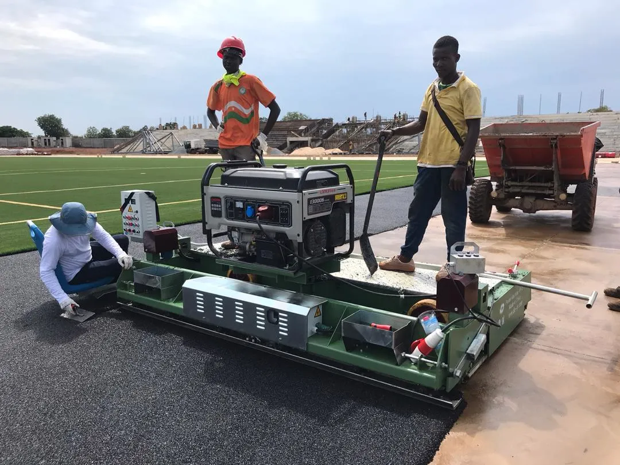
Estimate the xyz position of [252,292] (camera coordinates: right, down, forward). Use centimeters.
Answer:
(-41, 43, 345)

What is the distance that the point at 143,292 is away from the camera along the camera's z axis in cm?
407

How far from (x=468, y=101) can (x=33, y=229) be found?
380cm

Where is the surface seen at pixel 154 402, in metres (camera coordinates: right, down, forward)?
(-0.89, 0.97, 2.74)

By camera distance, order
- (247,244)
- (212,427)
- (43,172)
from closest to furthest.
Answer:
(212,427) → (247,244) → (43,172)

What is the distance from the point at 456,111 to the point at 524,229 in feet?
15.3

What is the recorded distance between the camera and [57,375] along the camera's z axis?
3.04 metres

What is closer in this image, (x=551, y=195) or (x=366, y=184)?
(x=551, y=195)

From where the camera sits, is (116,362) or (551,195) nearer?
(116,362)

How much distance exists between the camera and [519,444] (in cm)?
241

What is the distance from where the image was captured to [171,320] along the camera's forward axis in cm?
383

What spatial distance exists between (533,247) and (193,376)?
17.0 feet

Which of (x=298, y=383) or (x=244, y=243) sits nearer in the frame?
(x=298, y=383)

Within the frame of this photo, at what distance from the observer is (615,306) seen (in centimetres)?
413

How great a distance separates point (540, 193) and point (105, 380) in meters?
7.32

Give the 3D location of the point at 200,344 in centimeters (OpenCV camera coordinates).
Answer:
(-81, 83, 354)

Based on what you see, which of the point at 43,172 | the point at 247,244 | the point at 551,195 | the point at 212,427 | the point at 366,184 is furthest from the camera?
the point at 43,172

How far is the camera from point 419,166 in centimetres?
415

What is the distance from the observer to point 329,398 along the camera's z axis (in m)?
2.81

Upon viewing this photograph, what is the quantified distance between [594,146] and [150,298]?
7.97 metres

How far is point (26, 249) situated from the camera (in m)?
6.00

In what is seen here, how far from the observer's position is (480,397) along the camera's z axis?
9.37 feet

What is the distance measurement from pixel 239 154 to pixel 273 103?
2.09 ft
